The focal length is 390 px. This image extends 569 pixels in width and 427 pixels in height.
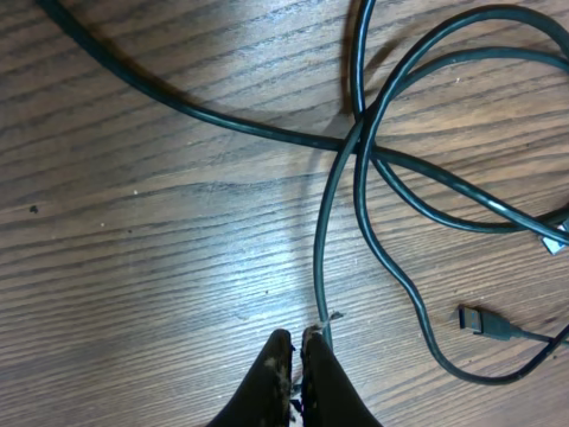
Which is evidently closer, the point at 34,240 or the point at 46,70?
the point at 46,70

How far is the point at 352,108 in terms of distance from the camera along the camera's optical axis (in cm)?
14.8

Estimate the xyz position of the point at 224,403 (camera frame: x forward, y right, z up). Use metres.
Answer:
(0.221, -0.034, -0.109)

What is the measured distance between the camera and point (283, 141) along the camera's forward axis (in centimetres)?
15.1

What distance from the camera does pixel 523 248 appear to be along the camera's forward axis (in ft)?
0.679

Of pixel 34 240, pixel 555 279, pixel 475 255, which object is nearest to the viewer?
pixel 34 240

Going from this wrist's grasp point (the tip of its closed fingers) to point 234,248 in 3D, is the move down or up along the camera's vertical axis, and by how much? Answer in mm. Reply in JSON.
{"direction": "up", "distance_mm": 18}

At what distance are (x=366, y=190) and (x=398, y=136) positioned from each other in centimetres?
2.7

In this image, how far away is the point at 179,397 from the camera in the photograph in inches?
8.34

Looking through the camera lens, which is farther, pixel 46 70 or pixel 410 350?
pixel 410 350

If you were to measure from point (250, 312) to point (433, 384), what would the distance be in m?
0.148

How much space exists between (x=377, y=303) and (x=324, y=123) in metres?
0.105

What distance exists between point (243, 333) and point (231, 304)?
0.069 ft

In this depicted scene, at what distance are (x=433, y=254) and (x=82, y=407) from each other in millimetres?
198

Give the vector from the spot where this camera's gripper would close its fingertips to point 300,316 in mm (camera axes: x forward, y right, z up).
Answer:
(104, 5, -19)

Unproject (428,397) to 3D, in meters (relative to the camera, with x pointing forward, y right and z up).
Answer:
(0.261, 0.100, -0.128)

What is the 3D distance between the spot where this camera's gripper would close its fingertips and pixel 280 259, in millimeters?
86

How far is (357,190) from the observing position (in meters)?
0.160

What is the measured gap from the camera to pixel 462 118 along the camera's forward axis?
0.161 m

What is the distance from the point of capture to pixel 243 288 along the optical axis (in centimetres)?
18.4

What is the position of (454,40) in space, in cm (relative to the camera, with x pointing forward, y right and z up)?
(14.5, 6.6, 6.7)

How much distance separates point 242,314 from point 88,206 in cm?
8.6

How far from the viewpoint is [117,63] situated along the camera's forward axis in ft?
0.418

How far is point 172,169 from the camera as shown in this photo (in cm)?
14.9

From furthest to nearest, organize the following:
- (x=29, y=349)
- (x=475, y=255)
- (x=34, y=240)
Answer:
(x=475, y=255) → (x=29, y=349) → (x=34, y=240)

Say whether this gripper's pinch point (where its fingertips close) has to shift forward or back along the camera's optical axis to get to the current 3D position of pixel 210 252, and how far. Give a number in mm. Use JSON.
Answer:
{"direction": "forward", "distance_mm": 75}

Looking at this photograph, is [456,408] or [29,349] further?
[456,408]
